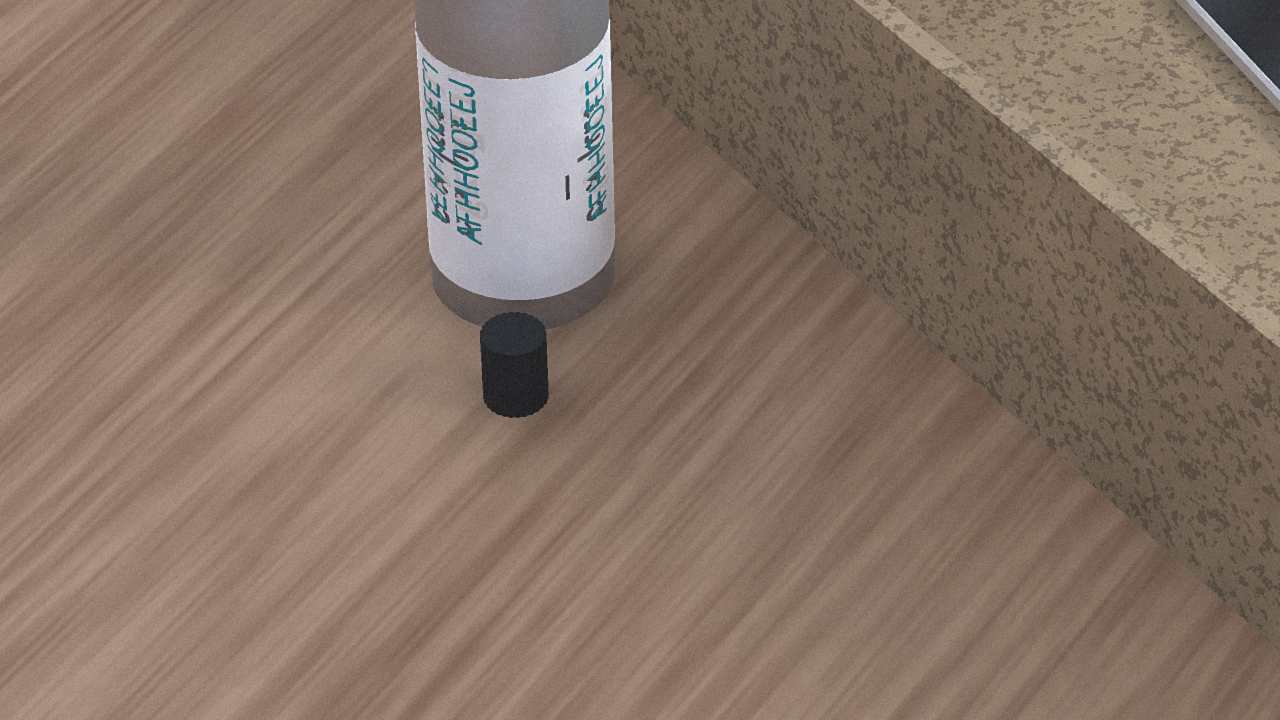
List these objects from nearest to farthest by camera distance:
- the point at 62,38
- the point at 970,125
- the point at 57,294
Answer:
the point at 970,125
the point at 57,294
the point at 62,38

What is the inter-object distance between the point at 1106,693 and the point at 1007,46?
33.5 centimetres

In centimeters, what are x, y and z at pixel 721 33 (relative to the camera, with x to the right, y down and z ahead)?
(2.9, -11.7, 153.1)

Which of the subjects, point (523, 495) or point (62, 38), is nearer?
point (523, 495)

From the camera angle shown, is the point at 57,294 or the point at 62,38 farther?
the point at 62,38

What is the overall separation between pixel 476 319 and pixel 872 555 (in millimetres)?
179

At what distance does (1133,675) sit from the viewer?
137.0cm

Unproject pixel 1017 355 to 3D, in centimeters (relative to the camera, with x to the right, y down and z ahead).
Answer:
(12.8, -0.2, 144.4)

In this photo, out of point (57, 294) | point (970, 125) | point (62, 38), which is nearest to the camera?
point (970, 125)

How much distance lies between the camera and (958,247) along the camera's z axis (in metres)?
1.45

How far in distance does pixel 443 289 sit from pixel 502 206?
0.188 ft

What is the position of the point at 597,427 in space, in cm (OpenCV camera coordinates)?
(-1.5, 2.3, 146.1)

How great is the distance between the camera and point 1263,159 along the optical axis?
155.9 cm

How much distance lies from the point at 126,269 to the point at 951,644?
344 mm

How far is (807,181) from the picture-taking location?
152.1 centimetres

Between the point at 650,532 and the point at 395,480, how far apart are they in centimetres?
9.0

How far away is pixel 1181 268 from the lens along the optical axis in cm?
133.6

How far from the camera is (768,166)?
1.54m

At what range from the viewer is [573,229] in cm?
147.5

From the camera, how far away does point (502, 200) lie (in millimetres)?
1459

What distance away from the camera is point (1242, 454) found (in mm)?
1349

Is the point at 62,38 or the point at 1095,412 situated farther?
the point at 62,38

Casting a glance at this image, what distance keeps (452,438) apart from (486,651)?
0.10m
